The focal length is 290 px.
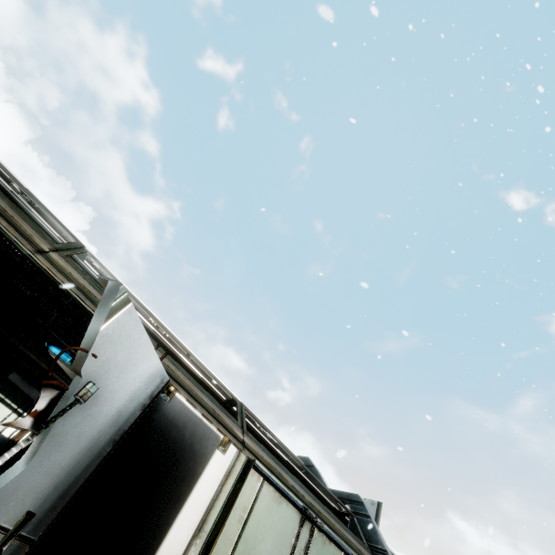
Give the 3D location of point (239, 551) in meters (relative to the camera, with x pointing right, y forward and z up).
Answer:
(-0.43, 3.27, -3.06)

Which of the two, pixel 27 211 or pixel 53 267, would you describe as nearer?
pixel 53 267

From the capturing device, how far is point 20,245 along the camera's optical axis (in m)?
3.06

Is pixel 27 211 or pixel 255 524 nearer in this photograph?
pixel 255 524

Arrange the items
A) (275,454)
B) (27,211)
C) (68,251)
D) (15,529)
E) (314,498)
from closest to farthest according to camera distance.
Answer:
(15,529) < (68,251) < (27,211) < (314,498) < (275,454)

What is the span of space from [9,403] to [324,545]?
31.0ft

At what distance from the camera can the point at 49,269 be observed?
3.26 metres

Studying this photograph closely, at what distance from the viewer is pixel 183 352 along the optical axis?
6.52m

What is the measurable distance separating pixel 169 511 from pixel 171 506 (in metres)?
0.05

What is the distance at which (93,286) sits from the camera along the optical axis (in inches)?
149

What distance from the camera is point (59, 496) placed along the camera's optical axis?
96.6 inches

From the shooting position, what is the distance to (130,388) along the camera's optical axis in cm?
291

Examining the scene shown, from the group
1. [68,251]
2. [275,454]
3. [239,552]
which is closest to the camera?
[239,552]

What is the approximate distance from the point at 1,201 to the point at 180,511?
13.4ft

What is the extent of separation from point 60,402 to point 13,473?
506 mm

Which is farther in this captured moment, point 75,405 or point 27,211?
point 27,211

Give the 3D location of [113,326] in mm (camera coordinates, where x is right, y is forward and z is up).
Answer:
(-1457, 2570, -437)

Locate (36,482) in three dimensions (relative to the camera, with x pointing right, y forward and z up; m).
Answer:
(-1.87, 2.24, -1.58)

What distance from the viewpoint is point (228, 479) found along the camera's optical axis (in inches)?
142

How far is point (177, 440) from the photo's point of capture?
3.38m

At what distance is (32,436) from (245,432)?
3.00 meters

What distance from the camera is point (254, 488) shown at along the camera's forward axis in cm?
362

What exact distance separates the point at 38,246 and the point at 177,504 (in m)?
3.32
